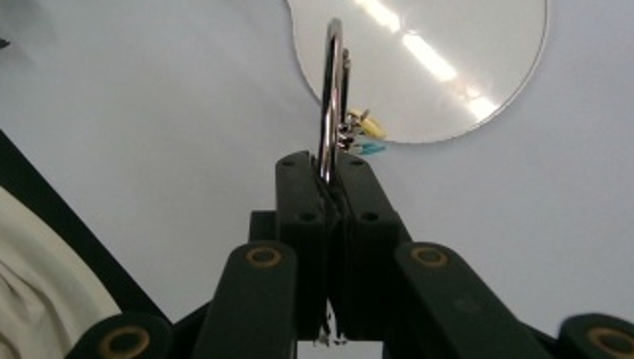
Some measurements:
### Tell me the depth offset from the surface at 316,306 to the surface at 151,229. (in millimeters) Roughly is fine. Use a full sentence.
How much farther the surface at 151,229 is than the surface at 316,306 from the camera: 267 mm.

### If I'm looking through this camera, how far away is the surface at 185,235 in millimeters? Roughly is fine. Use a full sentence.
The depth at the surface at 185,235 is 347 mm.

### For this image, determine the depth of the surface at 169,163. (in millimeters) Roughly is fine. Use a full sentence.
In this image, the depth of the surface at 169,163 is roughly 340 mm.

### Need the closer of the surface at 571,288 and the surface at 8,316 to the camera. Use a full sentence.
Between the surface at 571,288 and the surface at 8,316, the lens is nearest to the surface at 571,288.

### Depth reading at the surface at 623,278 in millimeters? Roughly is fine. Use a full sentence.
Relative to the camera, the surface at 623,278 sits at a depth of 318 mm.

